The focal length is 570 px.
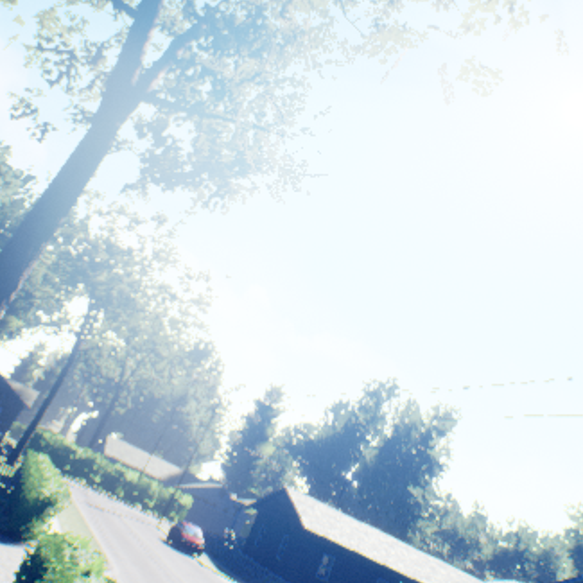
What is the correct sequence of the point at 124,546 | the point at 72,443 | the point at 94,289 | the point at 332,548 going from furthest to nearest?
the point at 72,443
the point at 94,289
the point at 332,548
the point at 124,546

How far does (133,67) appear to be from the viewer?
11054mm

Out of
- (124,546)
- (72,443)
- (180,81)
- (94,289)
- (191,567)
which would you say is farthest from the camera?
(72,443)

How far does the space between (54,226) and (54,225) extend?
1.3 inches

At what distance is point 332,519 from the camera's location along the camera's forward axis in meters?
50.1

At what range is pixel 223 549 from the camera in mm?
51158

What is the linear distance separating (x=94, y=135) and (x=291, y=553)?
41748 mm

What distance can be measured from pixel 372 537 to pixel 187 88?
45.6 metres

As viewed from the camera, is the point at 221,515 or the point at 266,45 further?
the point at 221,515

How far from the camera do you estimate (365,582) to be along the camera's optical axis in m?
47.7

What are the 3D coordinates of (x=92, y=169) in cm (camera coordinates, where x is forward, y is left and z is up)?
(1094, 366, 240)

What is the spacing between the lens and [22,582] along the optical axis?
43.0ft

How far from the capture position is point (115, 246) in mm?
50390

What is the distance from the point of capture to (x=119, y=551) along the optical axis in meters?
32.2

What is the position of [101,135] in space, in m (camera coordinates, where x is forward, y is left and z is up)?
(10.98, 3.57, 3.07)

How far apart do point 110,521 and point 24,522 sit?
22.3 meters

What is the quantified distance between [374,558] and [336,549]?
2851 mm

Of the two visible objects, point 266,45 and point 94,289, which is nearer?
point 266,45

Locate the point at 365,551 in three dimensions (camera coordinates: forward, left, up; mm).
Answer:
(47237, -5896, -18592)

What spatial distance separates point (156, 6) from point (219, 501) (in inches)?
3243

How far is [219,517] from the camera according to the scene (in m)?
86.6

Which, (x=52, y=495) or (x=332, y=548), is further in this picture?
(x=332, y=548)

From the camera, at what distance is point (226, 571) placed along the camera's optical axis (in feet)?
149
